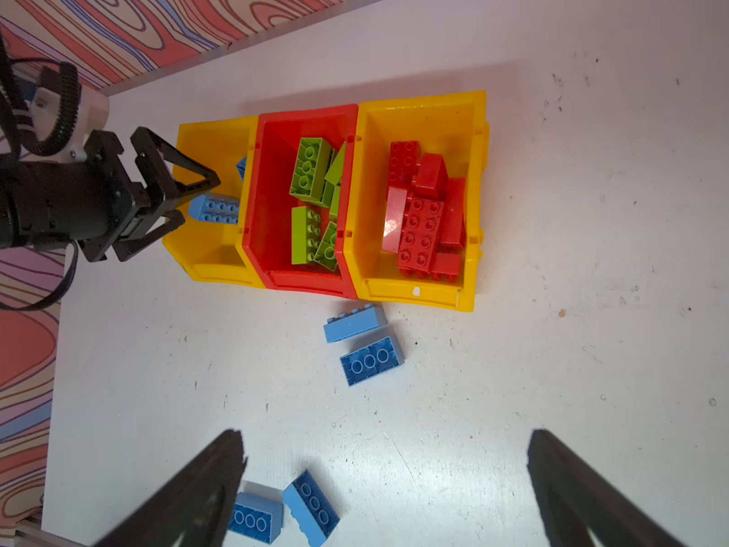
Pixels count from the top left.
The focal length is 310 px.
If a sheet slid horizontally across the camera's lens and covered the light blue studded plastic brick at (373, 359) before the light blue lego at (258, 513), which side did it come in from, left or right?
right
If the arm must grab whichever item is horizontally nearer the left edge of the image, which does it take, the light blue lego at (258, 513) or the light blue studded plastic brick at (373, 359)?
the light blue lego
